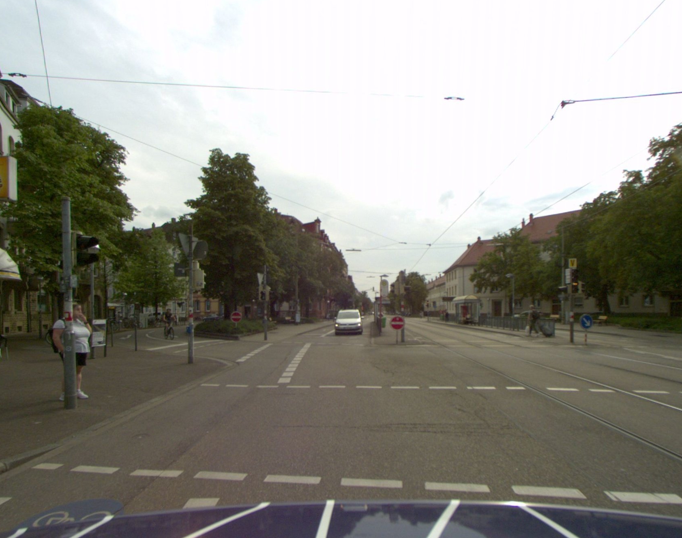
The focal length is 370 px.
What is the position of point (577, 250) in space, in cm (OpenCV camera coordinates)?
(2373, -164, 3842)

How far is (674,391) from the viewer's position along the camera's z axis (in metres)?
7.22

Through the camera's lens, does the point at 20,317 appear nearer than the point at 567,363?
No

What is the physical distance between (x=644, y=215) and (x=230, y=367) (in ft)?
82.6

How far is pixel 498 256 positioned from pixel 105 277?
57986 mm

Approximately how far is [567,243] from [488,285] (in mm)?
21254

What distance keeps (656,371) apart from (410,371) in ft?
20.9

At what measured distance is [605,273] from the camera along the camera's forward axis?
3520cm

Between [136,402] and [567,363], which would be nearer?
[136,402]

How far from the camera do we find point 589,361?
1134 centimetres

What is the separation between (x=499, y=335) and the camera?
2327cm

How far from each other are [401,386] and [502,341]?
13157 millimetres

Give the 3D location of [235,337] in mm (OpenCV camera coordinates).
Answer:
(-6200, 4054, 21046)

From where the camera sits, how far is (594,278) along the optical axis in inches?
1543

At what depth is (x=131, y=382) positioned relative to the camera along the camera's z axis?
28.1 ft

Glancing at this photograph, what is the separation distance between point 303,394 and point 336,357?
6131 millimetres

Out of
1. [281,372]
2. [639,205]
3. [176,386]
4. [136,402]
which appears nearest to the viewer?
[136,402]

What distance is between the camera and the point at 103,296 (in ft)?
128

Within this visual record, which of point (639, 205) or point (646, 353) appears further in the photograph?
point (639, 205)

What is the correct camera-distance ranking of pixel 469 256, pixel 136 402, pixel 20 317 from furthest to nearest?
pixel 469 256 → pixel 20 317 → pixel 136 402

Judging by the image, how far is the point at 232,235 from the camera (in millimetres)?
24936

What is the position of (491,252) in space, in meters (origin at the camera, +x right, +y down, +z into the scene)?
(25.57, -2.51, 64.88)

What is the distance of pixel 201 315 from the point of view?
67215 mm
